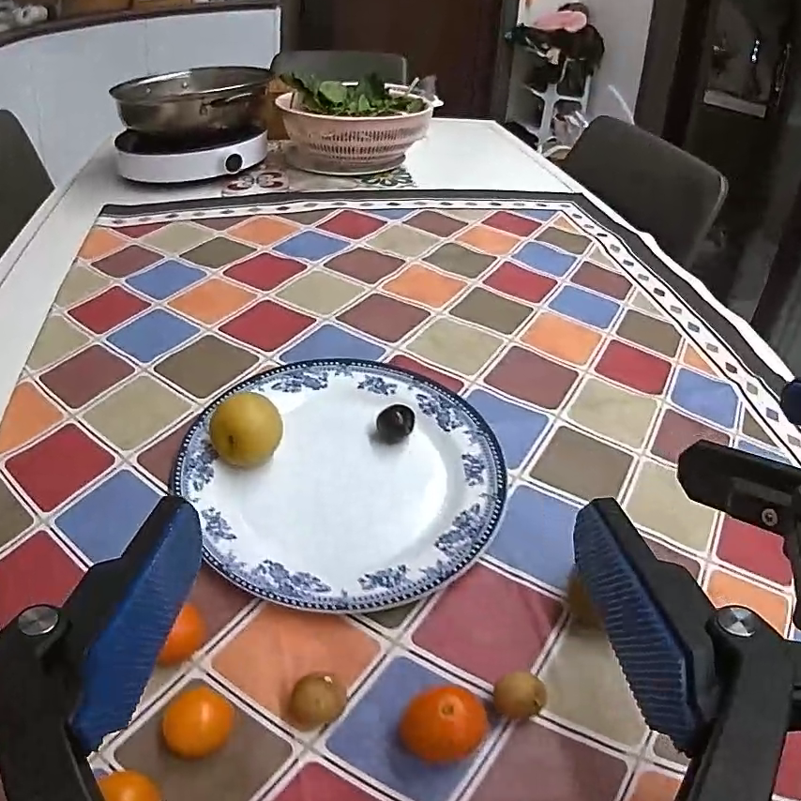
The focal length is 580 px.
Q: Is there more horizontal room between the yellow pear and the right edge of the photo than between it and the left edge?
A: yes
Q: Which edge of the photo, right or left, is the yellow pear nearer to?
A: left
